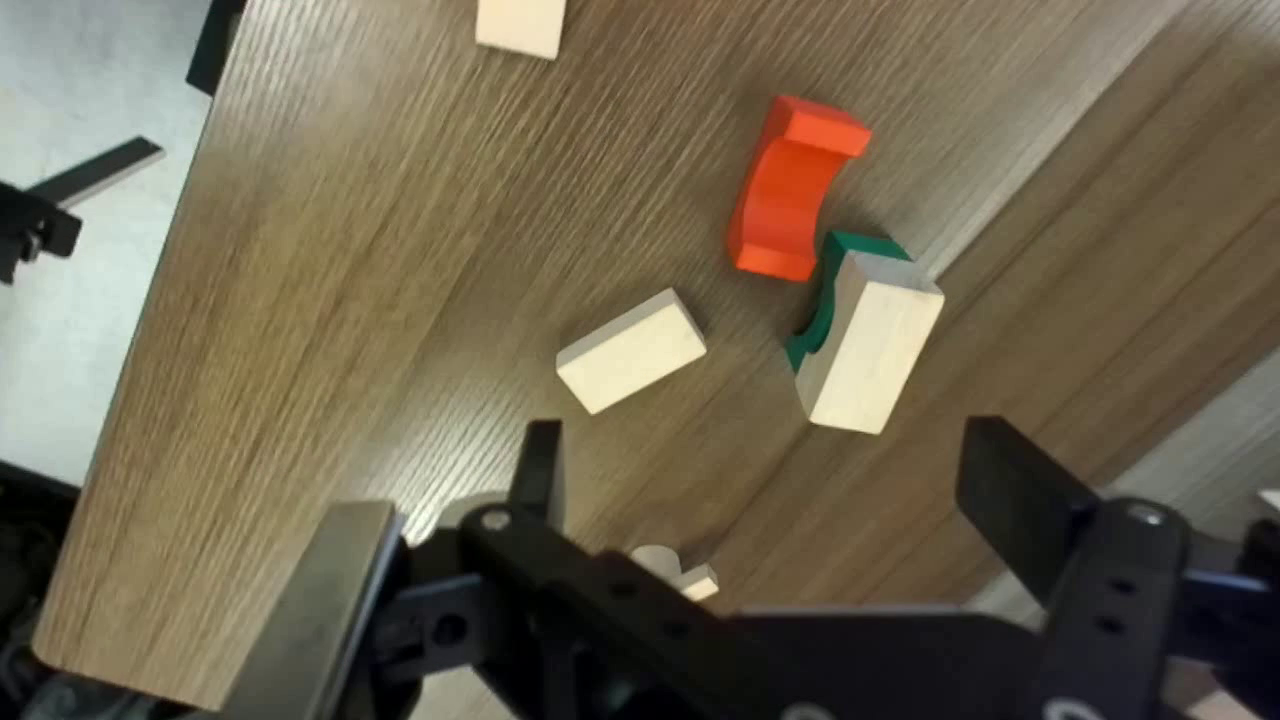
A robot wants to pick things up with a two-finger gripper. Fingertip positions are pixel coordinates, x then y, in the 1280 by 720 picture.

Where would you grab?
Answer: [[739, 279], [840, 77]]

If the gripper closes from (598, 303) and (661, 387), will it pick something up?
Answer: Yes

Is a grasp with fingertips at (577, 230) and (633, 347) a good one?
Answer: No

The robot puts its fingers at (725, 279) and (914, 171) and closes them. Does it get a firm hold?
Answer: No

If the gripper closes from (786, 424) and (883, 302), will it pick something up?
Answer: No

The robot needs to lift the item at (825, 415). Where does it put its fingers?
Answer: [[787, 399], [920, 237]]

